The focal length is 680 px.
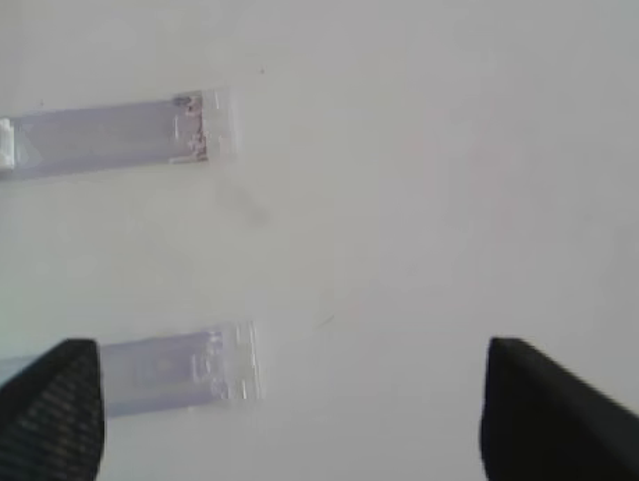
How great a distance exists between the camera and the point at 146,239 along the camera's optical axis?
0.345 meters

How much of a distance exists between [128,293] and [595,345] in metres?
0.230

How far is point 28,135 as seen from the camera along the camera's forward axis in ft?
1.170

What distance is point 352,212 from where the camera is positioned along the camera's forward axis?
35.0 cm

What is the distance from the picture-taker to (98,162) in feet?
1.164

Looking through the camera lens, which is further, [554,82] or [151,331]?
[554,82]

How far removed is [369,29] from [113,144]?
0.500ft

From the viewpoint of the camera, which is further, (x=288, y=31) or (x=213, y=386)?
(x=288, y=31)

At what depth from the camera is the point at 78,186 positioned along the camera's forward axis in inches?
13.83

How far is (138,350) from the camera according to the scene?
0.330 m

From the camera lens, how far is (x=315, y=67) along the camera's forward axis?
37.0 cm

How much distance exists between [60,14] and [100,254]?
142 millimetres

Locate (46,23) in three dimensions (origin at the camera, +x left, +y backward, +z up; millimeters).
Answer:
(152, -377, 121)

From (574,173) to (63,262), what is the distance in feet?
0.869

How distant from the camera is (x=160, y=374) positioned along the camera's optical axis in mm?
328

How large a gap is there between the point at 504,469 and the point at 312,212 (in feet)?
0.803

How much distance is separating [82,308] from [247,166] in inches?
4.33

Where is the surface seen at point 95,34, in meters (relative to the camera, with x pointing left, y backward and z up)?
(0.124, -0.375, 0.114)

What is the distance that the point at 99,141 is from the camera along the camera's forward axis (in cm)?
35.8

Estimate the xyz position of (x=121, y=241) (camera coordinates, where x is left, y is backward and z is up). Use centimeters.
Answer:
(10.1, -34.4, -0.1)
